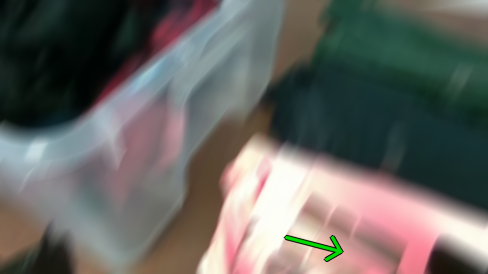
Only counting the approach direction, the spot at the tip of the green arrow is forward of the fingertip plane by 3.5 in.
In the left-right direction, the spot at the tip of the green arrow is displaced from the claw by 2.1 in to the right.
